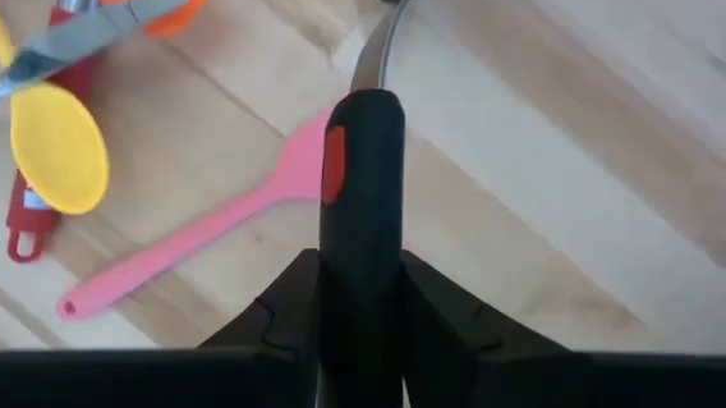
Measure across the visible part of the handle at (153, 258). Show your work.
Actual size ≈ 13.6 cm
Edge pixels: (60, 315), (272, 188)
Size in the image = √((272 − 60)² + (315 − 188)²) = 247 px
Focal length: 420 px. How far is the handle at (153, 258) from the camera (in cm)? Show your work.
Depth = focal length × actual size / size in the image = 420 × 13.6 / 247 = 23.1 cm
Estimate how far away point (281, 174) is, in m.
0.210
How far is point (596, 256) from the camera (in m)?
0.202
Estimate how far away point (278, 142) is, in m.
0.210
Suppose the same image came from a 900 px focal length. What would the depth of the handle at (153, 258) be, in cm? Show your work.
Depth = focal length × actual size / size in the image = 900 × 13.6 / 247 = 49.6 cm
